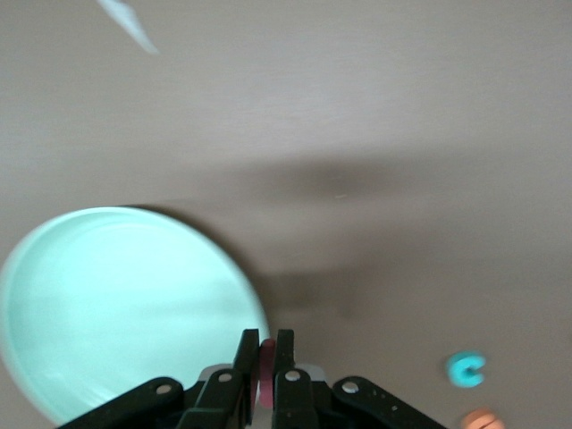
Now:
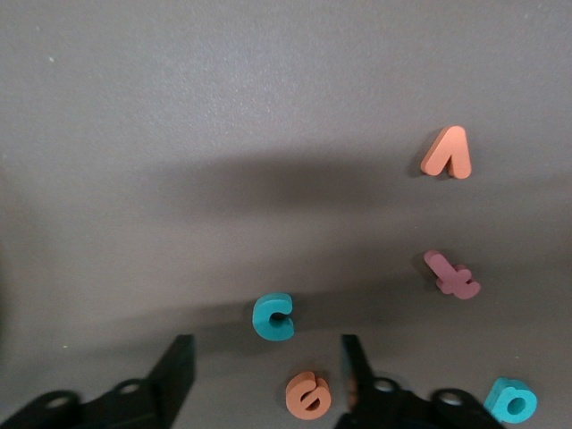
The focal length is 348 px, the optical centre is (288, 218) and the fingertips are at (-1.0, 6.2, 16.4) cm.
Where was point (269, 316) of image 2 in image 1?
[464, 369]
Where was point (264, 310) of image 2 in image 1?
[461, 364]
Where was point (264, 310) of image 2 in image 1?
[461, 364]
